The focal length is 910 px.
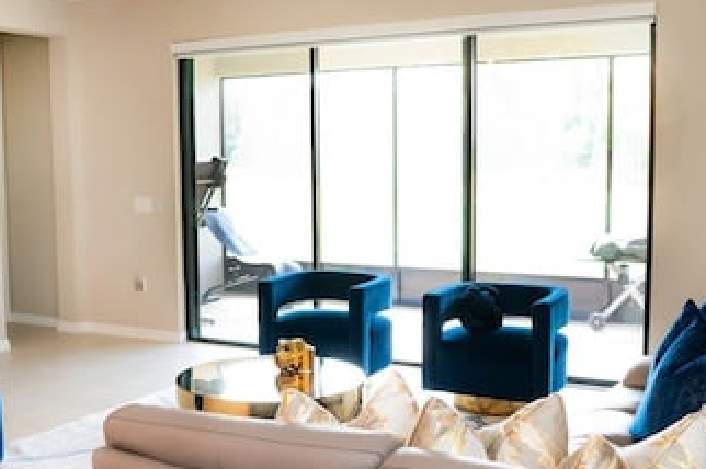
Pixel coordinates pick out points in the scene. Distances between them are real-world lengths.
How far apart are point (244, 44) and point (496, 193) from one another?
7.32 feet

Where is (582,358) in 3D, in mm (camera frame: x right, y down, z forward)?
(1540, 839, 6192)

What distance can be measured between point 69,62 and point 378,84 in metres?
2.82

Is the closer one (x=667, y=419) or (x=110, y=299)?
(x=667, y=419)

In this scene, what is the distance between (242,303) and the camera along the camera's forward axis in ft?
24.5

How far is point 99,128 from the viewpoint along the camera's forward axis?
767 cm

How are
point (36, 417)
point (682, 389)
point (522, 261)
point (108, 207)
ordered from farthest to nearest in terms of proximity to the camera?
point (108, 207), point (522, 261), point (36, 417), point (682, 389)

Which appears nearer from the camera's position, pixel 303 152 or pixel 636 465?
pixel 636 465

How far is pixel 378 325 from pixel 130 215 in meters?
2.82

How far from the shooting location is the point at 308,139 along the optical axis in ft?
22.9

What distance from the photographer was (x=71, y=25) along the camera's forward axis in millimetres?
7660

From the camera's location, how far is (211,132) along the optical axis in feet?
24.1

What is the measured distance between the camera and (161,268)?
7.47m

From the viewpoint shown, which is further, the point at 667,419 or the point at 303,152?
the point at 303,152

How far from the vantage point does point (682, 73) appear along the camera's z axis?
5.55 metres

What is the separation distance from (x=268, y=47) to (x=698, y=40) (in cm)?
299

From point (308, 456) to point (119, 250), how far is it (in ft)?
19.5

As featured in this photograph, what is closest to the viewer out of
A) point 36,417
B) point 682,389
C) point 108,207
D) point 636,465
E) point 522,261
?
point 636,465

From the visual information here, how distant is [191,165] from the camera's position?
738 centimetres

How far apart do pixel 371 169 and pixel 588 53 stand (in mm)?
1738

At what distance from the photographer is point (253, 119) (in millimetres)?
7209

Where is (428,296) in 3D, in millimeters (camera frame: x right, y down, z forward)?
(440, 369, 5366)

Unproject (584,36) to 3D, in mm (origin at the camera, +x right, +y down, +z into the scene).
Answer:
(1460, -1253, 5897)
